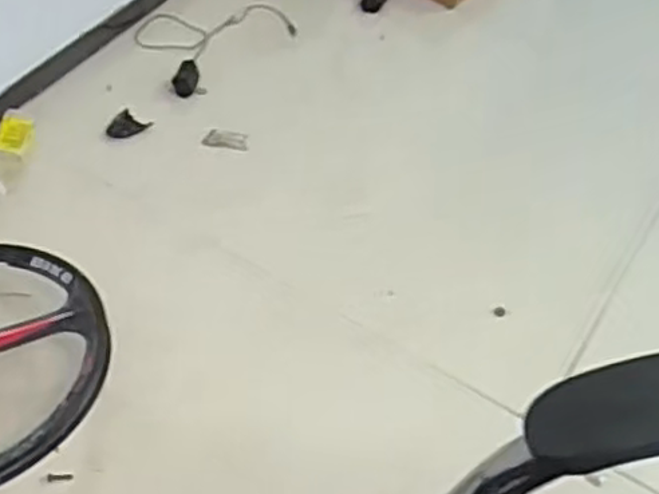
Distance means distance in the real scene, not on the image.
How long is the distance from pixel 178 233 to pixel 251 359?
223 mm

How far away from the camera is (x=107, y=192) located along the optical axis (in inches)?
53.28

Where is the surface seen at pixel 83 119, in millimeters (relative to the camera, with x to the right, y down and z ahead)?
(-402, -210, 1449)

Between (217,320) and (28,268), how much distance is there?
0.278 metres

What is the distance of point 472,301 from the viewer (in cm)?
131.4

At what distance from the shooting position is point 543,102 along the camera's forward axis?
1.666m

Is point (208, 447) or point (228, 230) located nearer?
point (208, 447)

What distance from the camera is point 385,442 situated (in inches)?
48.58

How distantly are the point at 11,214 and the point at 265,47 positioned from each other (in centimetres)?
62.5

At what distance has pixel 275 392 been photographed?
1250mm

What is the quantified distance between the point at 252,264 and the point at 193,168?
22.0 cm

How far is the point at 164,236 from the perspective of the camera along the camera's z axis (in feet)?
4.329

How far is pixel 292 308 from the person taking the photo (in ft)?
4.271

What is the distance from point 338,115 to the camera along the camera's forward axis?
167.3 cm

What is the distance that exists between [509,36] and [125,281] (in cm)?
96.3

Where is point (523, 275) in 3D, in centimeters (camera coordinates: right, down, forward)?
(26.7, 4.2, 135.7)

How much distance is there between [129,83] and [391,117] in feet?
1.585

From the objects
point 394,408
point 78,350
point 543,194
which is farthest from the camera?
point 543,194

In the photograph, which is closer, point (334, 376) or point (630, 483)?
point (630, 483)

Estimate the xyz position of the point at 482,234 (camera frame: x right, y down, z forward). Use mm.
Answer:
(220, -16, 1408)

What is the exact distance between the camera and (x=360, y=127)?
167.4cm

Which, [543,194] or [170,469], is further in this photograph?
[543,194]

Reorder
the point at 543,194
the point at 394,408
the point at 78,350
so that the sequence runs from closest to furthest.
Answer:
the point at 78,350 → the point at 394,408 → the point at 543,194
